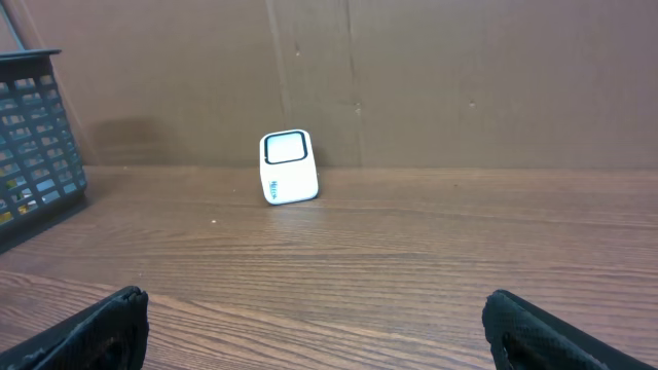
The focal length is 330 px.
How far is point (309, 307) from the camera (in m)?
0.341
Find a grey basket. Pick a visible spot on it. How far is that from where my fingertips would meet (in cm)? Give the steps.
Where the fingertips would meet: at (325, 305), depth ~ 9.5 cm
Grey basket: at (42, 175), depth ~ 55.3 cm
Ahead = object depth - fingertip depth = 55.3 - 9.5 = 45.8 cm
Right of the fingertips ~ -47.5 cm
Down from the fingertips ~ -4.9 cm
Distance = sqrt(ahead**2 + right**2 + down**2) = sqrt(45.8**2 + (-47.5)**2 + (-4.9)**2) = 66.2 cm
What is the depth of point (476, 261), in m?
0.372
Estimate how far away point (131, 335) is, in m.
0.087
